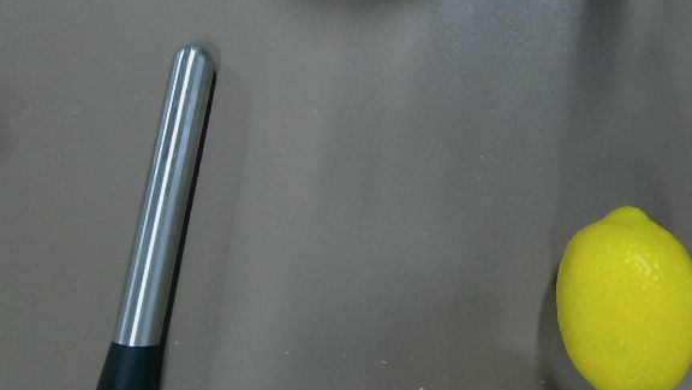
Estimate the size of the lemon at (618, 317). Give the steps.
Actual size: about 7.2 cm
Opposite edges: (573, 363), (685, 251)
Apparent size = sqrt((685 - 573)^2 + (363 - 251)^2) = 158 px
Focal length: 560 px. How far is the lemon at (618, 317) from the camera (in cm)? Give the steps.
Depth = focal length * actual size / apparent size = 560 * 7.2 / 158 = 25.5 cm
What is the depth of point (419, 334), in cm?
30.7
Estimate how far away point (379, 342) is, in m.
0.309
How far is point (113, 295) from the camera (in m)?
0.330
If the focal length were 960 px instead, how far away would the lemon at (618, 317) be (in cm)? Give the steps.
Depth = focal length * actual size / apparent size = 960 * 7.2 / 158 = 43.7 cm
